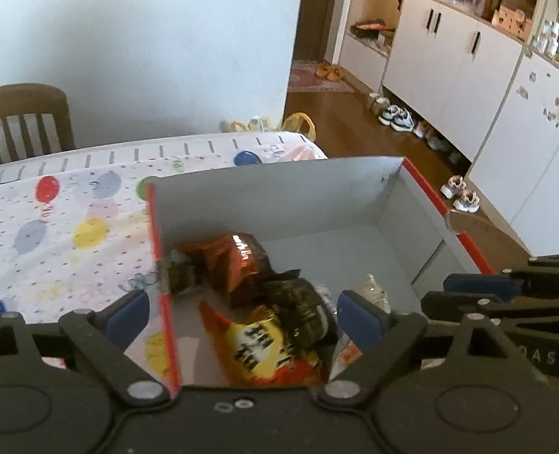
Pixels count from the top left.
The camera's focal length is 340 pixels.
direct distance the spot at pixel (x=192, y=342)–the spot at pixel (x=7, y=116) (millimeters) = 721
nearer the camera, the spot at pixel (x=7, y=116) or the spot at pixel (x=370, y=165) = spot at pixel (x=370, y=165)
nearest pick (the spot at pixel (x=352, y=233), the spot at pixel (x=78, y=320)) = spot at pixel (x=78, y=320)
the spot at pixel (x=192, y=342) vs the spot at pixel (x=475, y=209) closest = spot at pixel (x=192, y=342)
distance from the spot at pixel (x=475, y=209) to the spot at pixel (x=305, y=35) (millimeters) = 1972
